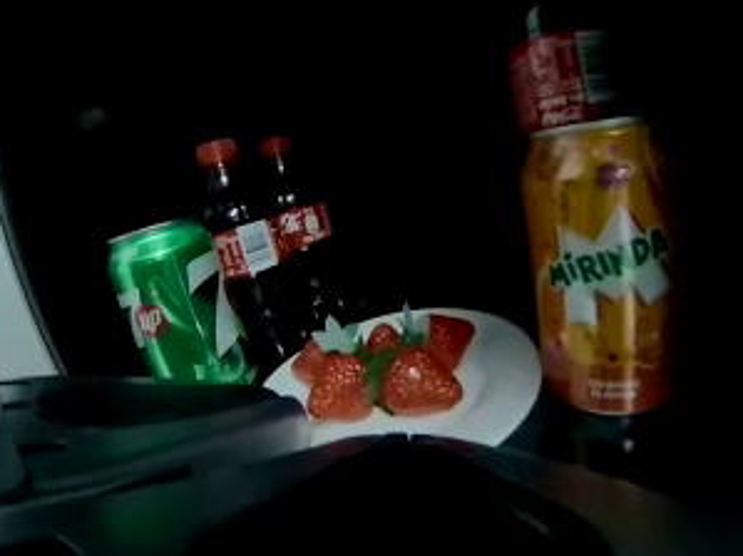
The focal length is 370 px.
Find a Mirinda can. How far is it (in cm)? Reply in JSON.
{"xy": [595, 179], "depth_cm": 10.8}
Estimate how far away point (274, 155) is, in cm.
28.3
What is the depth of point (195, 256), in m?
0.186
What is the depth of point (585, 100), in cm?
15.4
